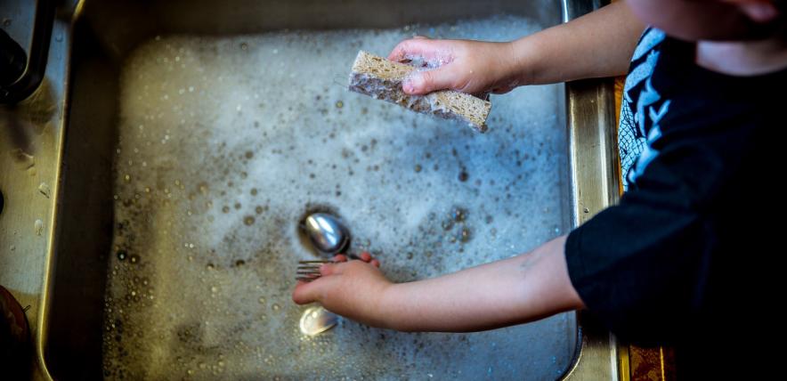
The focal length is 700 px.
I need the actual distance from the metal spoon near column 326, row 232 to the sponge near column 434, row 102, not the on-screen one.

They're about 194 millimetres apart.

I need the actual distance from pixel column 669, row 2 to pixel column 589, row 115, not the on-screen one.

They're about 236 millimetres apart.

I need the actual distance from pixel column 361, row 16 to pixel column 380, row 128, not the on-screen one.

They're about 121 millimetres apart.

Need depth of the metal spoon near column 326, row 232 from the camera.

Approximately 696 millimetres.

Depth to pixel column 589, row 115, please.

632 millimetres, roughly.

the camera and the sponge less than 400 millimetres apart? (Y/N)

N

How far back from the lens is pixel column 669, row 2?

401 millimetres or so.

